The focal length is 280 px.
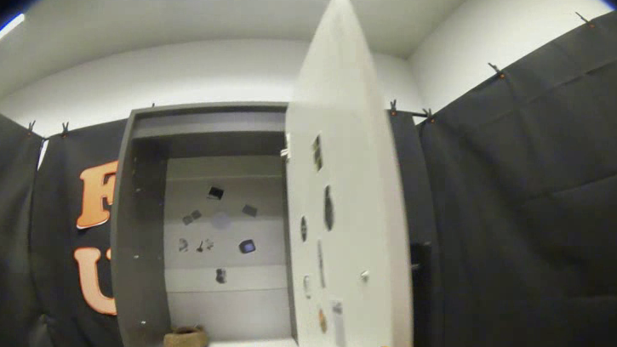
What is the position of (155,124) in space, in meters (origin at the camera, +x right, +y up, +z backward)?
(-0.280, 0.120, -0.460)

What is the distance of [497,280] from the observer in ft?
2.529

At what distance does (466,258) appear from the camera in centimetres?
90.7

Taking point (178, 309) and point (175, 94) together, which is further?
point (175, 94)

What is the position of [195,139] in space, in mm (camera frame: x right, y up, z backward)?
(-220, 87, -520)

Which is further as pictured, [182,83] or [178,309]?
[182,83]

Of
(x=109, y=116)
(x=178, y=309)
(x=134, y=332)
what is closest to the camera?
(x=134, y=332)

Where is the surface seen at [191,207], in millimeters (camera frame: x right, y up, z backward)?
(-305, -88, -683)

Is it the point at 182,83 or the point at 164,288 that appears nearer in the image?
the point at 164,288

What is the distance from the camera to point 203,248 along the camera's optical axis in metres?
0.645

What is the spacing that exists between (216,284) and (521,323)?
1.009 metres

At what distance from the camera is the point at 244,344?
524 millimetres

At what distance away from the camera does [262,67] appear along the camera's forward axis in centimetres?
139.8

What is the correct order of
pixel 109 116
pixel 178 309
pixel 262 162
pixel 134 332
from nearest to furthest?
pixel 134 332 → pixel 178 309 → pixel 262 162 → pixel 109 116

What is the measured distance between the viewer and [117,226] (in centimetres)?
38.1

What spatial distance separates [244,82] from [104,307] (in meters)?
1.254

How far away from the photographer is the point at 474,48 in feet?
3.627

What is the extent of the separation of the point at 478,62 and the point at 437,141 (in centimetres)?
55.8

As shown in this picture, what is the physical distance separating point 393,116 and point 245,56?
2.873ft

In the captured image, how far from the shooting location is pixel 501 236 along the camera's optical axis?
31.83 inches

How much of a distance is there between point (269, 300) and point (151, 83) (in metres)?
1.317

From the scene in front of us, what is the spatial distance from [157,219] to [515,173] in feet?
3.710

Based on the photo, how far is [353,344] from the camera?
0.167 m
